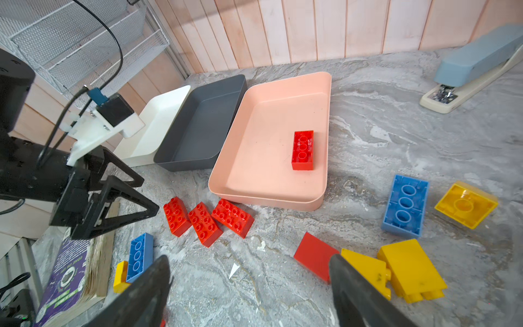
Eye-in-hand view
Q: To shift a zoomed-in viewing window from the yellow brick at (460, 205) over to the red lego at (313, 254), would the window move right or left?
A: Left
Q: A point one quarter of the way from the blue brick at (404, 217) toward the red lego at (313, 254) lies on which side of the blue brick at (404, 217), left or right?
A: Left
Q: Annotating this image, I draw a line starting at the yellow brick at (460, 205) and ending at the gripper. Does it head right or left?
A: Left
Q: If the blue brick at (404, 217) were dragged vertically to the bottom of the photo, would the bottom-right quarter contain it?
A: Yes
